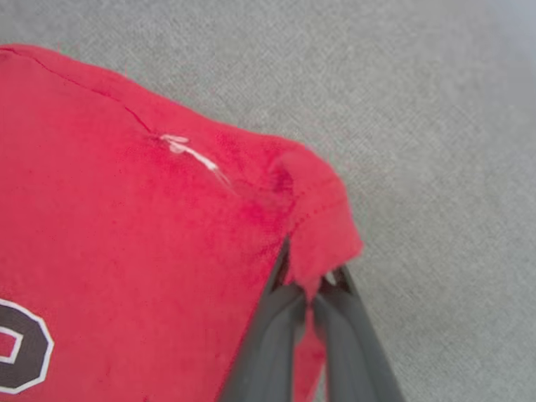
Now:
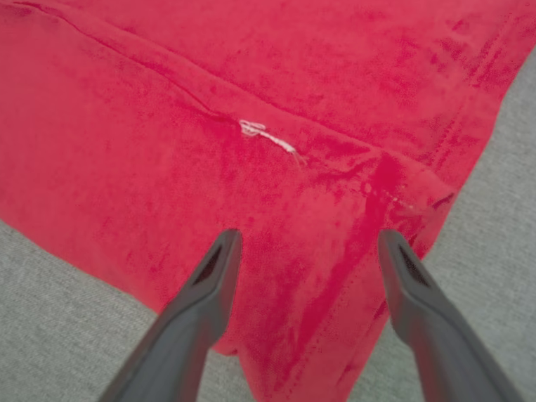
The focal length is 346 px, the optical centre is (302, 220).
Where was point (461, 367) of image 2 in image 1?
on the gripper
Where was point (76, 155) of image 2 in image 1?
[97, 269]
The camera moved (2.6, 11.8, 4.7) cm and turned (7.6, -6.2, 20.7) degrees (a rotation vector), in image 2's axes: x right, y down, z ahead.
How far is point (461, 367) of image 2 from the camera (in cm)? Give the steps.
In image 1: it moves with the camera, so can't triangulate
Depth by eye ≈ 6.7 cm
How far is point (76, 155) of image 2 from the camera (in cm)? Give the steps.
In image 1: (97, 269)
Lens distortion: small
Without the rotation = (97, 269) rotated by (-7.6, 6.2, -20.7) degrees = (175, 375)
Shift in y = 375 − 155 = 220 px
Pixels from centre = 375 − 220 = 155 px
Depth = (focal length × move down − pixels from centre × move ahead) / shift = (346 × 11.8 − 155 × 4.7) / 220 = (4082.8 − 728.5) / 220 = 3354.3 / 220 = 15.2 cm
